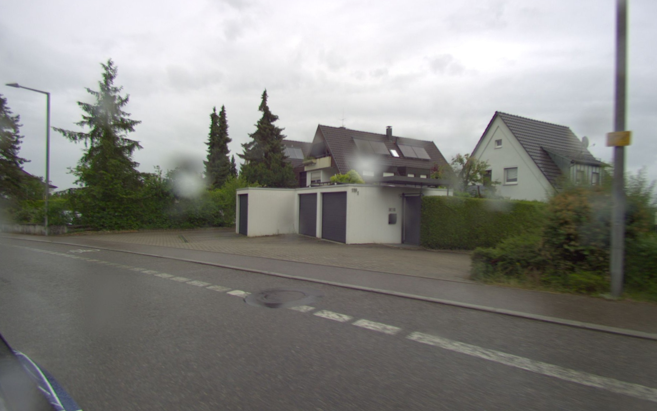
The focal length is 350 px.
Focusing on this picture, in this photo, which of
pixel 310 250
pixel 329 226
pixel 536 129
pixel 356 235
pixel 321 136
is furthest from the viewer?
pixel 321 136

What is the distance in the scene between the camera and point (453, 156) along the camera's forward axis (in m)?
20.6

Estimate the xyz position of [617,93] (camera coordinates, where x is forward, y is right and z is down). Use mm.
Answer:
(5077, 4142, -1557)

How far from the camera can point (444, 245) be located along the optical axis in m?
14.4

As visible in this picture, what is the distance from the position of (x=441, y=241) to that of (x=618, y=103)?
9.47m

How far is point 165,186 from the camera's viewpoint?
22961 millimetres

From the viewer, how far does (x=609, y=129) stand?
515 centimetres

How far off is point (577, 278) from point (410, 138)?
38.9 metres

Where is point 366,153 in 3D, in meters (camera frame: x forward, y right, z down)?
(37.09, 4.01, -5.28)

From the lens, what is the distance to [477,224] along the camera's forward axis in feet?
48.8

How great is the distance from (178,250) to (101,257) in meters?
2.25

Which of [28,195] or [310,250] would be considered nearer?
[310,250]

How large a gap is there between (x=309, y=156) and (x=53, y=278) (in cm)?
3224

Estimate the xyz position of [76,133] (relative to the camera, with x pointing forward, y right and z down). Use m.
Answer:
(21.52, -15.50, -4.28)

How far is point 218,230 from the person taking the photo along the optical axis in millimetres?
24061

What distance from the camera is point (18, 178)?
3919 centimetres

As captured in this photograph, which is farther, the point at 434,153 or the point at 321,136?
the point at 434,153

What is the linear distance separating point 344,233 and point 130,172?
1673 cm

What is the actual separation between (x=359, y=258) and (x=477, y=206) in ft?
25.2

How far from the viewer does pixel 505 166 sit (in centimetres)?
2534

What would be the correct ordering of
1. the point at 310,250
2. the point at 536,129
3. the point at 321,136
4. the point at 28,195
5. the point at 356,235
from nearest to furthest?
the point at 310,250 < the point at 356,235 < the point at 536,129 < the point at 321,136 < the point at 28,195

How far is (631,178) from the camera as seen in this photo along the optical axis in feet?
18.4

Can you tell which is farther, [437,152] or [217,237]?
[437,152]
